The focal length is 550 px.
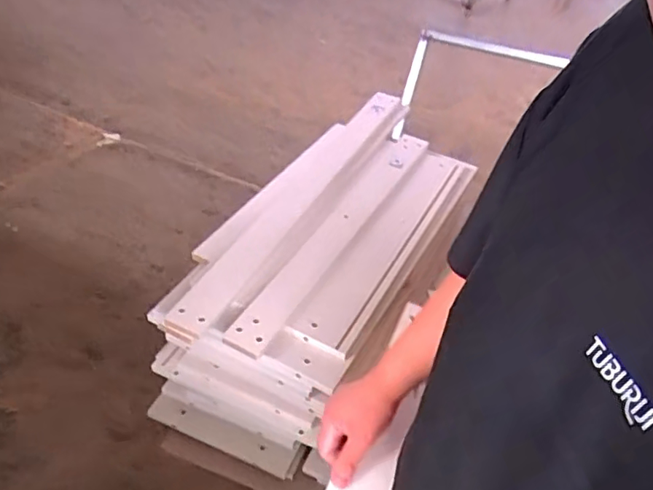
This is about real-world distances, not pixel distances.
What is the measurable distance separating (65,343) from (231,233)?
1.027m

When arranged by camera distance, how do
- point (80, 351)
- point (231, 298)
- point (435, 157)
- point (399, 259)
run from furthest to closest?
point (80, 351) > point (435, 157) > point (399, 259) > point (231, 298)

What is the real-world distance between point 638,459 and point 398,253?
1.065 meters

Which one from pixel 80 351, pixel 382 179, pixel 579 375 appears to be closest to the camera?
pixel 579 375

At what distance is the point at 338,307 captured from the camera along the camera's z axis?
112.6 cm

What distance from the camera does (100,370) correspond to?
184.7 centimetres

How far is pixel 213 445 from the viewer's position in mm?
1196

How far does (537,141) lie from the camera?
1.102ft

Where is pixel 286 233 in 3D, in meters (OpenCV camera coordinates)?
(-0.087, -0.025, 1.211)

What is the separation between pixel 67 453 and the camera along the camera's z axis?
5.290ft

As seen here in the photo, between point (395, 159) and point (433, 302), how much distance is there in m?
0.939

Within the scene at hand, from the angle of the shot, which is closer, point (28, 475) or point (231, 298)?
point (231, 298)

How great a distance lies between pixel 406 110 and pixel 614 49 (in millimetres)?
1534

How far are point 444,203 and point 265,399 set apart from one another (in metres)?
0.689

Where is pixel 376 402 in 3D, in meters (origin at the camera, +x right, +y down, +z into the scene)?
(0.059, 0.187, 0.657)

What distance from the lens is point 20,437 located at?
1.634 meters

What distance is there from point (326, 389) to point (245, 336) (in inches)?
7.07

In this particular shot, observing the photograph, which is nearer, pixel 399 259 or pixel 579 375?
pixel 579 375

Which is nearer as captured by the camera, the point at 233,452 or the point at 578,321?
the point at 578,321

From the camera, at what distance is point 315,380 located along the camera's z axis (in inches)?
40.56

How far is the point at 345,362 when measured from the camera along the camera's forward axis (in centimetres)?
105.1

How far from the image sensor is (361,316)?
43.89 inches

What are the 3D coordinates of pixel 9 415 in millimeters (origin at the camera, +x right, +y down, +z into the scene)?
(-970, 522, 1687)
